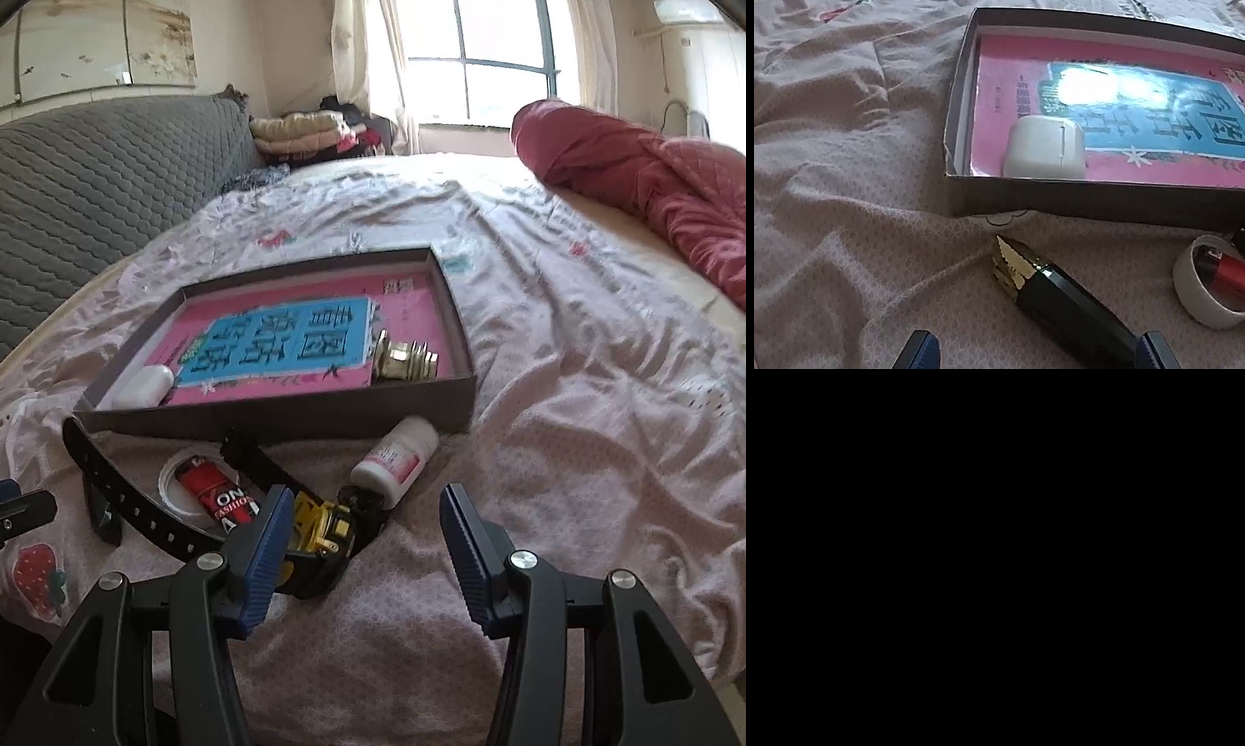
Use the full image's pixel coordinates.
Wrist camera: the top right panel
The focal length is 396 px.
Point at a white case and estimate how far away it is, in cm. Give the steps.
Position in the image: (1044, 148)
Edge pixels: (1007, 145), (1084, 149)
Span in the image = √((1084 − 1007)² + (149 − 145)²) = 77 px
Physical span ≈ 4.2 cm
Distance = focal length × physical span ÷ span in the image = 396 × 4.2 ÷ 77 = 21.6 cm
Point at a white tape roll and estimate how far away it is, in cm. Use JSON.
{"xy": [1203, 296], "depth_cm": 17.6}
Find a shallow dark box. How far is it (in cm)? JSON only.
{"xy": [1111, 206], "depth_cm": 19.3}
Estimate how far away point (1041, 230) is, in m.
0.19
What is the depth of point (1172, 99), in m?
0.29
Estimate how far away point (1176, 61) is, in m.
0.34
